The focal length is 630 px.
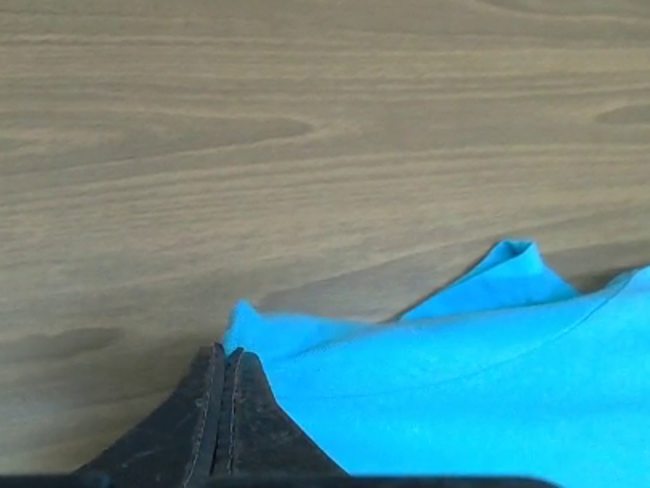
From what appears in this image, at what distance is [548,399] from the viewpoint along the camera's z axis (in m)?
0.261

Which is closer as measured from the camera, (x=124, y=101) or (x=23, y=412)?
(x=23, y=412)

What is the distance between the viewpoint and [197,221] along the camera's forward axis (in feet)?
0.784

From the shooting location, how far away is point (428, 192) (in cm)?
27.8

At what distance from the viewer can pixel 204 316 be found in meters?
0.232

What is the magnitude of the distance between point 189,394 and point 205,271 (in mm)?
131

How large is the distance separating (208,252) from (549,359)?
14.6 centimetres

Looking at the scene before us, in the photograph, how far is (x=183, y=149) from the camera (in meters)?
0.244

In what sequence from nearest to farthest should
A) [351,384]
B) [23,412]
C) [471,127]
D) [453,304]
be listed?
[23,412]
[351,384]
[453,304]
[471,127]

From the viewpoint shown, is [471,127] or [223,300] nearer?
[223,300]

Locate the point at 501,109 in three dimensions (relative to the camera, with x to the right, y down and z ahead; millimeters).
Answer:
(80, -61, 303)

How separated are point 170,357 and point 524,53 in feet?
0.719

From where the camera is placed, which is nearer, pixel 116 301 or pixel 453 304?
pixel 116 301

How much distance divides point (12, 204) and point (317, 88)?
0.434 ft

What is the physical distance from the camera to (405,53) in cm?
29.1

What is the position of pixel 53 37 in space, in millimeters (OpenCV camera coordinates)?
(-104, -79, 236)

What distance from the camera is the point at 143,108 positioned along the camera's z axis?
0.793 ft

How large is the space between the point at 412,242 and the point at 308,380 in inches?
3.07

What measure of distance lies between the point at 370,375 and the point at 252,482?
0.678ft

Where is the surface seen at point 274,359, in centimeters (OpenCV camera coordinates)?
(-1.9, 4.3, 22.9)

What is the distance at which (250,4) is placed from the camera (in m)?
0.269

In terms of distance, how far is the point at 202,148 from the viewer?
24.7cm

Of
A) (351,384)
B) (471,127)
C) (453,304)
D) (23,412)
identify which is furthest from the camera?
(471,127)
